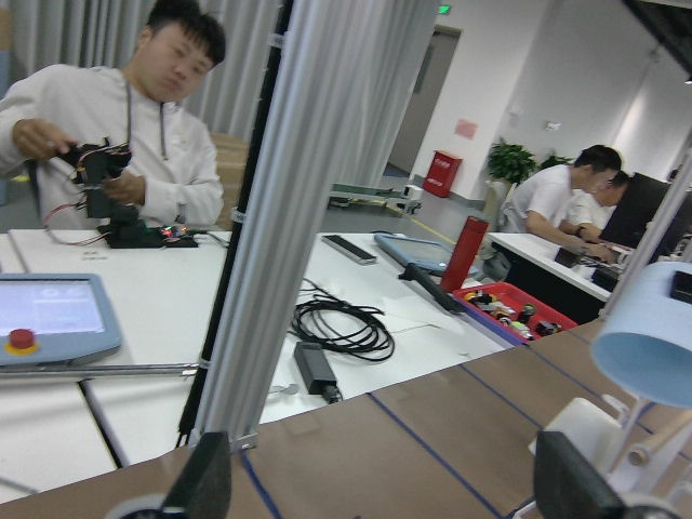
Input: camera to pixel x=204, y=275 distance pls
Use cm. Number only.
Output: 104.6
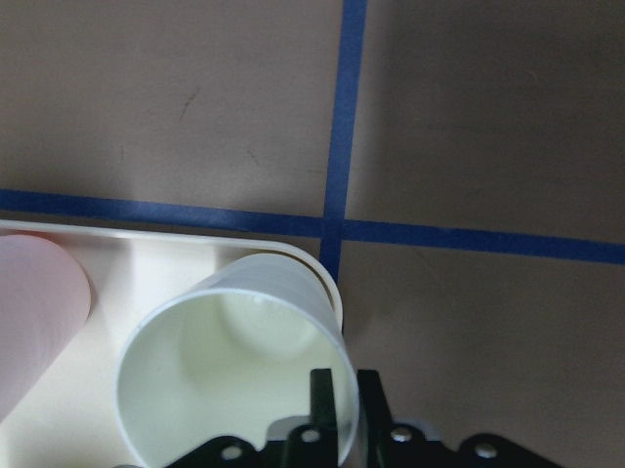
Input: camera to pixel x=156, y=423 distance pls
Use cm. Number only.
Output: 16.0
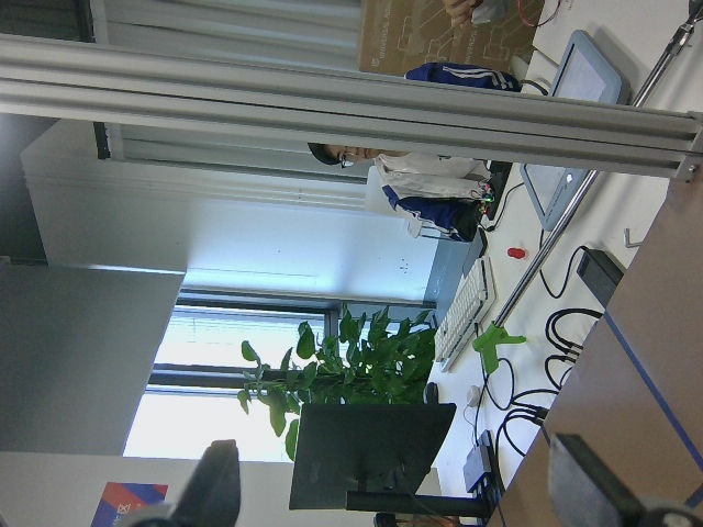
Input: camera to pixel x=425, y=417 distance pls
Use cm. Number only.
Output: 105.4
